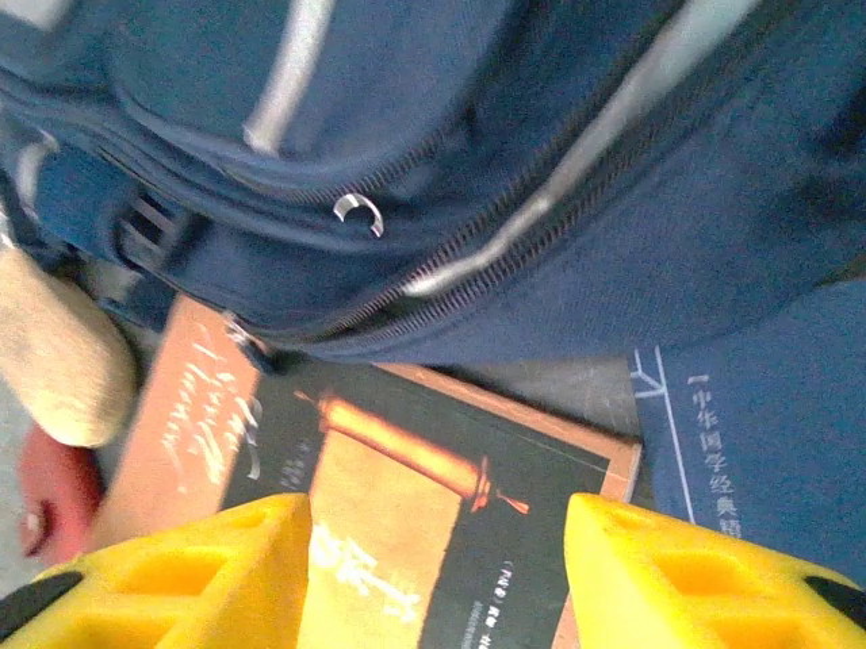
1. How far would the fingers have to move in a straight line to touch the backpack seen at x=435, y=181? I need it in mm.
It measures 76 mm.
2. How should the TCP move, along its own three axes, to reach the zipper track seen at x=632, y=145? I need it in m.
It's 0.036 m to the right, 0.059 m up and 0.034 m forward in the gripper's frame.
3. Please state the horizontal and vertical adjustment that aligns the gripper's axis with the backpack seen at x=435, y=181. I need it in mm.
Aligning the claw with the backpack seen at x=435, y=181 in the gripper's frame takes 1 mm to the left and 47 mm up.
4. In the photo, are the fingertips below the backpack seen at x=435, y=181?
Yes.
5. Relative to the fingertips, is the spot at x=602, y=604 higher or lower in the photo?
In the photo, the spot at x=602, y=604 appears lower than the fingertips.
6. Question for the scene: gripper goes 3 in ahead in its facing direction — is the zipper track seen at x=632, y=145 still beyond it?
no
